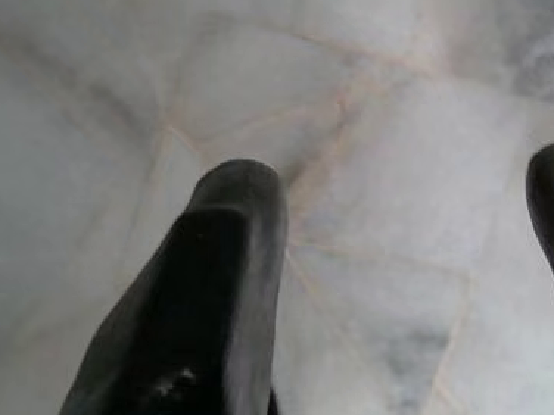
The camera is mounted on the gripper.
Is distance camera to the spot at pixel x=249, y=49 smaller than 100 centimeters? yes
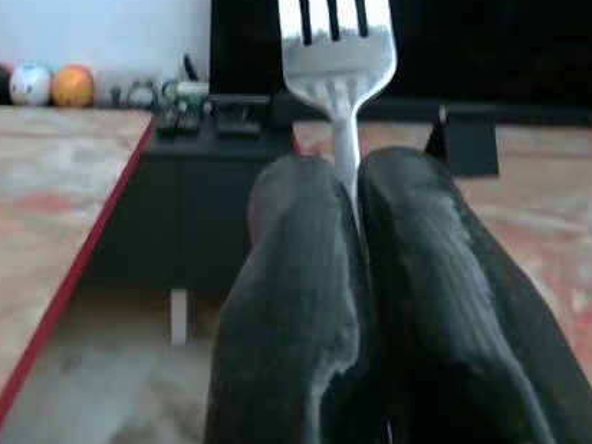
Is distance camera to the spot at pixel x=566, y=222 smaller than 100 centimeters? yes
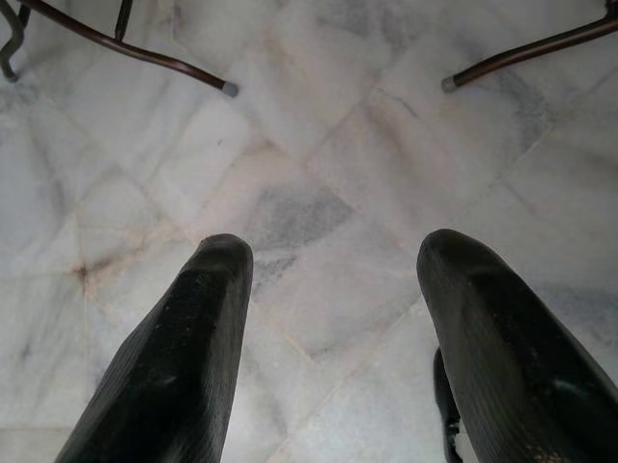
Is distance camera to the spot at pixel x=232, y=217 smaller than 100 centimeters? yes
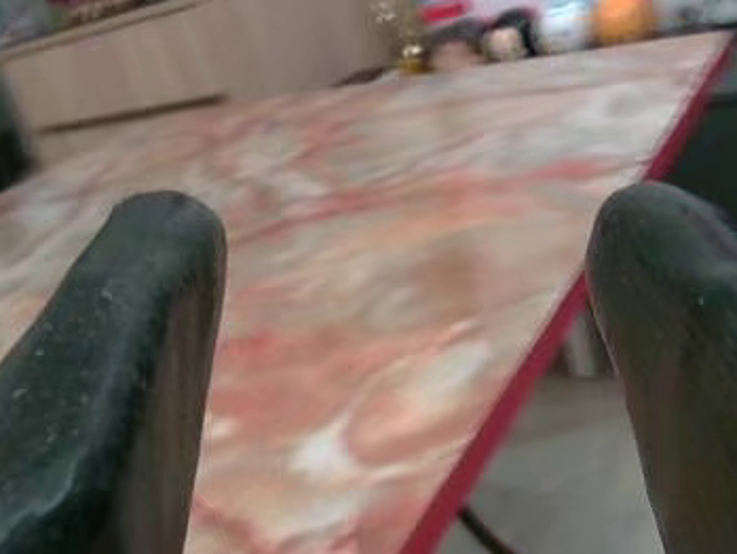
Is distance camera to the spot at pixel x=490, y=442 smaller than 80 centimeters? yes
